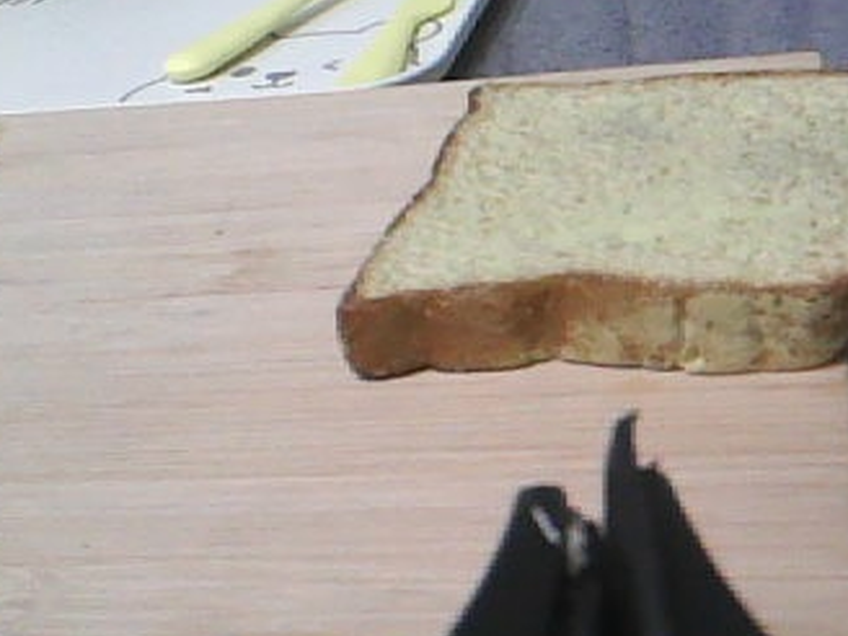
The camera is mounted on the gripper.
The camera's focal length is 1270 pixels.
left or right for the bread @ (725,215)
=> To reach the bread @ (725,215), the hand has to go right.
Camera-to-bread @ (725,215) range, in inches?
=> The bread @ (725,215) sits 11 inches from the camera.
